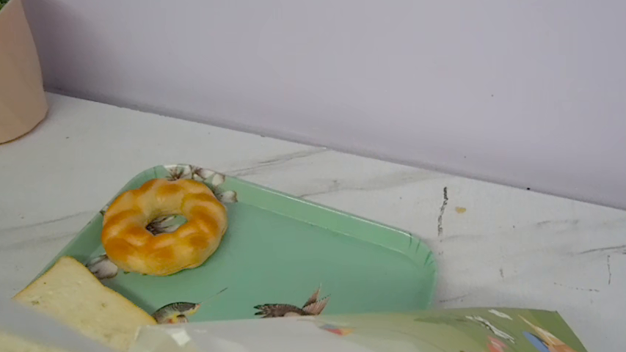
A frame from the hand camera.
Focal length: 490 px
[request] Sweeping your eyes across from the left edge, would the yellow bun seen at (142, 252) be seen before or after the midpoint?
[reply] Before
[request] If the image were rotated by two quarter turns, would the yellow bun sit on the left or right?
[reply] Right
